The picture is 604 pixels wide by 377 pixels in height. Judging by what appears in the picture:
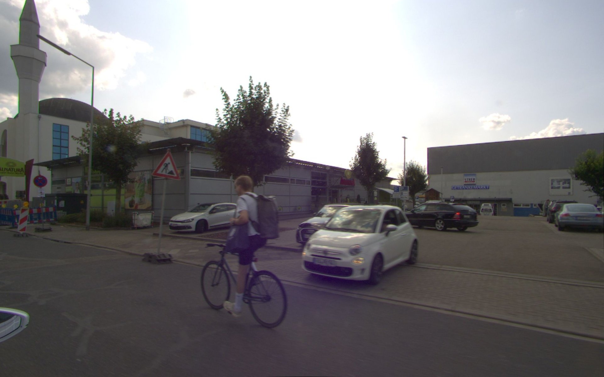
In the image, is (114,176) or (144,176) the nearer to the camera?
(114,176)

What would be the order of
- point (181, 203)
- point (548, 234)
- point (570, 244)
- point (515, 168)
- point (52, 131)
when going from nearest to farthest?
point (570, 244) < point (548, 234) < point (181, 203) < point (52, 131) < point (515, 168)

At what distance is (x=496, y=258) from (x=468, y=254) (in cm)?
77

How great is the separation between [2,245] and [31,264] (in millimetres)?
4845

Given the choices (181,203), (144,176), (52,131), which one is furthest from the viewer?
(52,131)

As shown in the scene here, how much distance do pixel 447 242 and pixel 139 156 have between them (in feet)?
57.4

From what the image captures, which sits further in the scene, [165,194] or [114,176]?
[165,194]

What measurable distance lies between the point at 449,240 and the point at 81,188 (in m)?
31.1

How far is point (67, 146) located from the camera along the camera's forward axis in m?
41.5

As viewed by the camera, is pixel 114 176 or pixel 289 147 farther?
pixel 114 176

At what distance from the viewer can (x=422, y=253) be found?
936cm

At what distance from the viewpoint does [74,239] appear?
13.0 meters

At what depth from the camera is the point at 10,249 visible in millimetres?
9550

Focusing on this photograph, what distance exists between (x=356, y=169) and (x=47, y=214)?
24073 millimetres

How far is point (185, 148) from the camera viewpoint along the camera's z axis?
66.2ft

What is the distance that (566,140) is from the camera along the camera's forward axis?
162 ft

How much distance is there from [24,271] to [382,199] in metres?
38.0

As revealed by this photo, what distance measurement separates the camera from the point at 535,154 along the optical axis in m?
51.5

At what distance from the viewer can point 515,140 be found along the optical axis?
52918mm

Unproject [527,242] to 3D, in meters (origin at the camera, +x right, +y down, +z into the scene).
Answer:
(8.28, 1.70, 11.37)

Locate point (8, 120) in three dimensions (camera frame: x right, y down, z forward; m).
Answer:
(-40.40, -9.76, 42.41)

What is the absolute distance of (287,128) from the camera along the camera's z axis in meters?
14.6

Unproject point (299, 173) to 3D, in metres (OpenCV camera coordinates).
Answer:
(-0.30, -2.00, 30.91)
